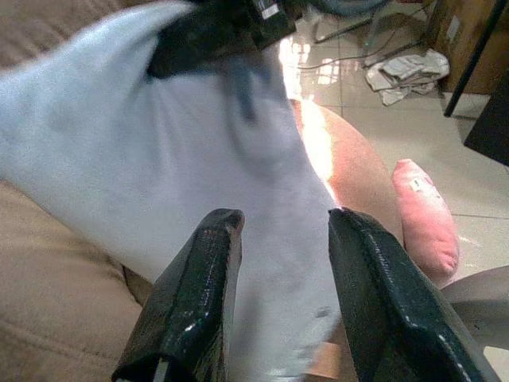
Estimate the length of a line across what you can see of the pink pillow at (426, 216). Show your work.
Actual size ≈ 24.8 cm
Opposite edges: (417, 165), (439, 283)
Apparent size = √((439 - 417)² + (283 - 165)²) = 120 px
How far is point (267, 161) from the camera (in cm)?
23.6
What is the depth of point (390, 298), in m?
0.06
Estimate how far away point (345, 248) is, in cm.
8.8
